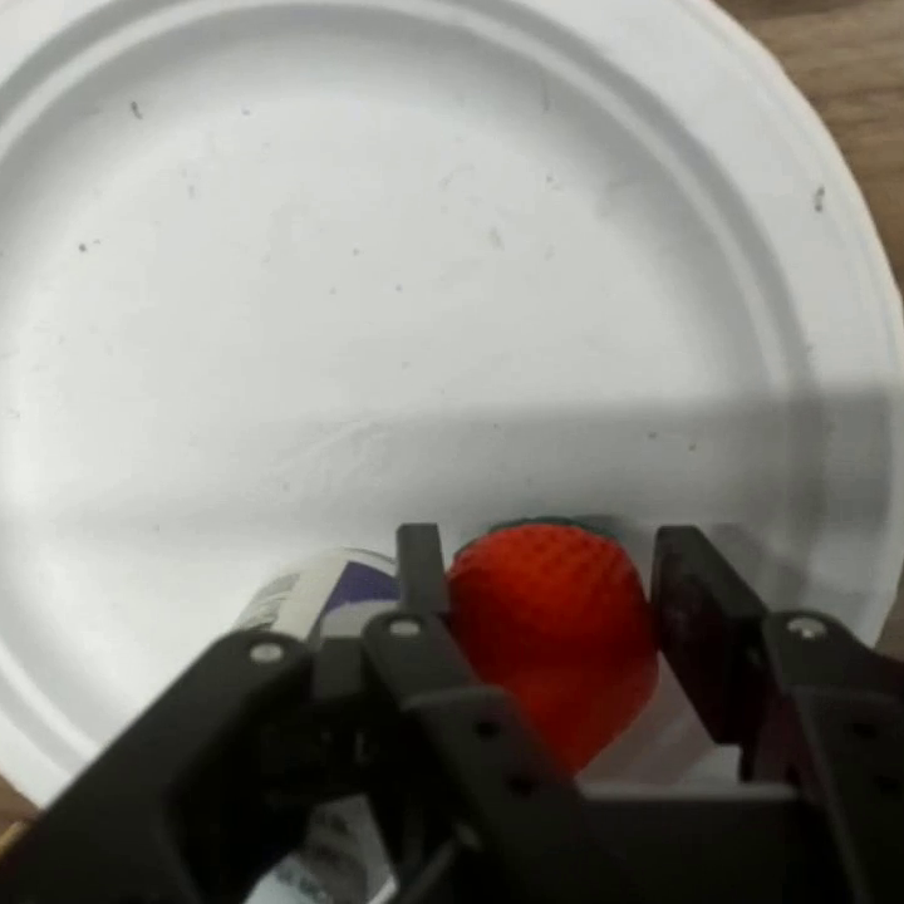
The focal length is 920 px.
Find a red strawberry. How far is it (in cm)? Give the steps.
Location: (555, 628)
Edges: (483, 535), (639, 713)
Span in the image = sqrt((639 - 483)^2 + (713 - 535)^2) = 237 px
Actual span ≈ 4.1 cm
Distance from the camera = focal length * actual span / span in the image = 920 * 4.1 / 237 = 15.9 cm
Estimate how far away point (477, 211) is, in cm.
17.8
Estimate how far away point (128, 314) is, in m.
0.197
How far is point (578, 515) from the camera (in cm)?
19.1
